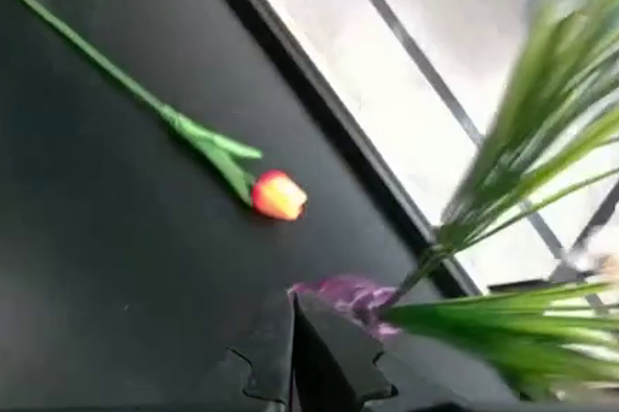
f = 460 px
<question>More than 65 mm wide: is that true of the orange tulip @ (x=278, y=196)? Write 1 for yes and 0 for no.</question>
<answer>0</answer>
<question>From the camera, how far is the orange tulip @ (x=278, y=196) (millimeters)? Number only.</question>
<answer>398</answer>
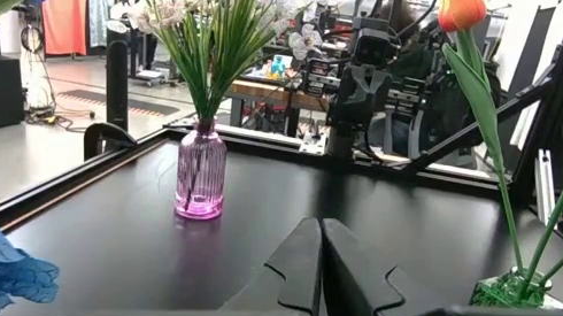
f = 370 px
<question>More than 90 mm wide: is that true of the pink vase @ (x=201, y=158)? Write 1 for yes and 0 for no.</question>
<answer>0</answer>
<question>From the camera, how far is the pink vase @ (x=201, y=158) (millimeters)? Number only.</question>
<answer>459</answer>
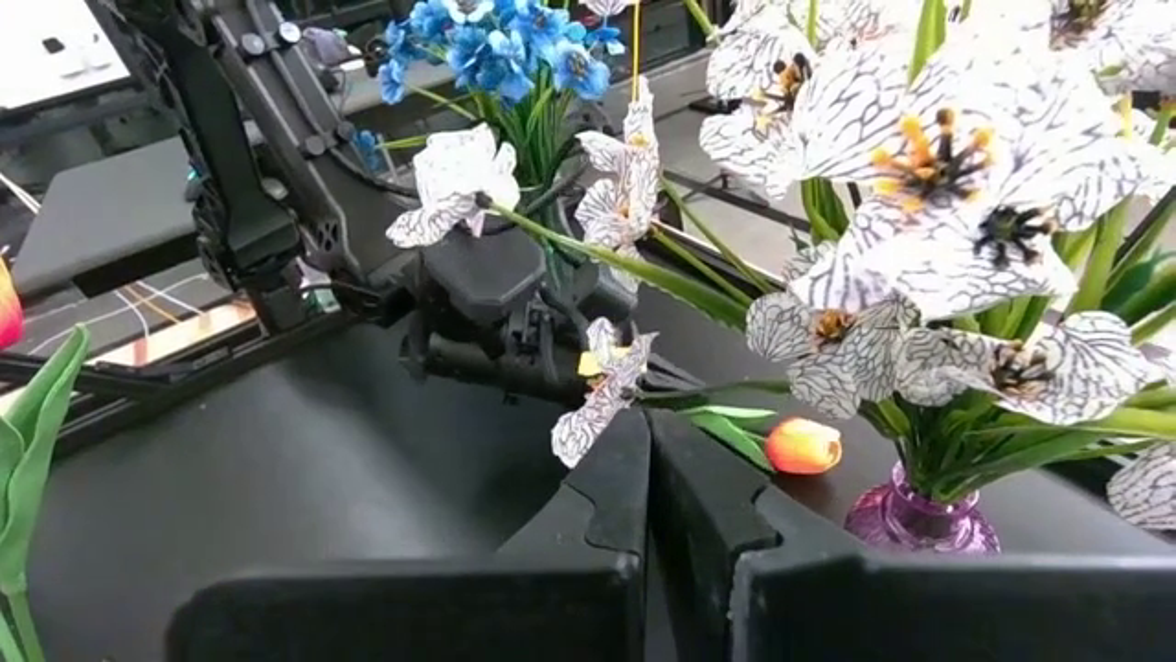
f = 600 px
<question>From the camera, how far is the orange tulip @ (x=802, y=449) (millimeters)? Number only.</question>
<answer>382</answer>
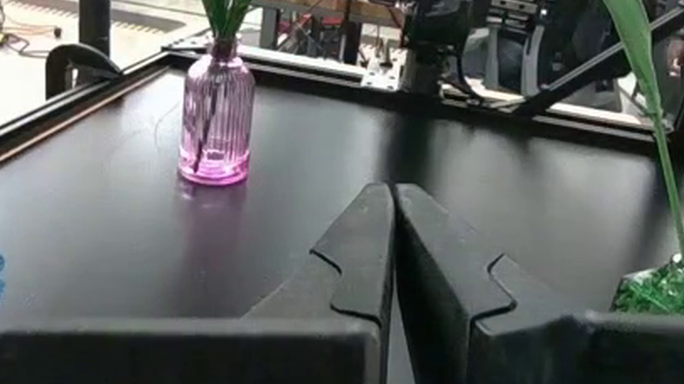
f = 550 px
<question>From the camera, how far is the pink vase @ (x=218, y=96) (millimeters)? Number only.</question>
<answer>460</answer>
